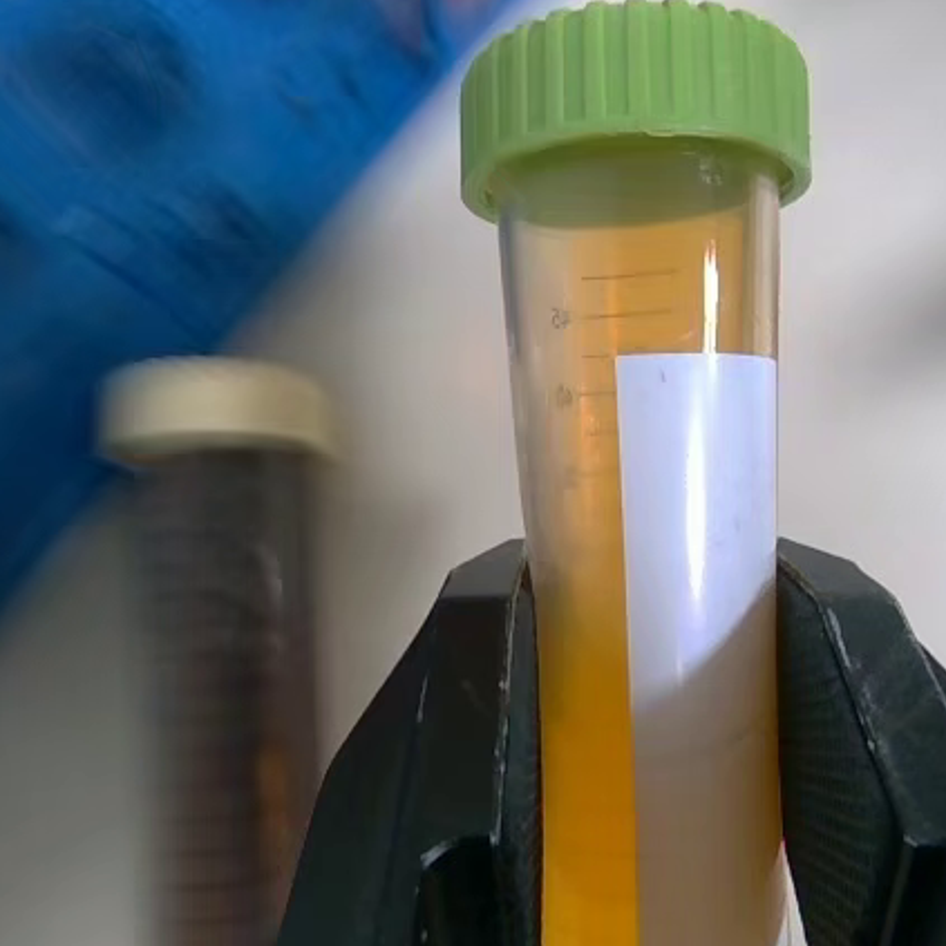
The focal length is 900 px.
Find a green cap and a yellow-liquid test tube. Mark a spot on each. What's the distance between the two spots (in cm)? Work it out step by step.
Green cap: pixel (604, 70), depth ≈ 7.3 cm
Yellow-liquid test tube: pixel (636, 130), depth ≈ 7.3 cm
Offset across the image ≈ 0.5 cm
Depth offset = 7.3 − 7.3 = 0.0 cm
Total distance = √(offset across the image² + depth offset²) = √(0.5² + 0.0²) = 0.5 cm
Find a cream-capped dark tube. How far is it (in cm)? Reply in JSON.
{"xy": [222, 439], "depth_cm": 14.1}
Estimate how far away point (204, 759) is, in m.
0.134
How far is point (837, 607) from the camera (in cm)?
7.6
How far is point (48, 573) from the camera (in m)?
0.157
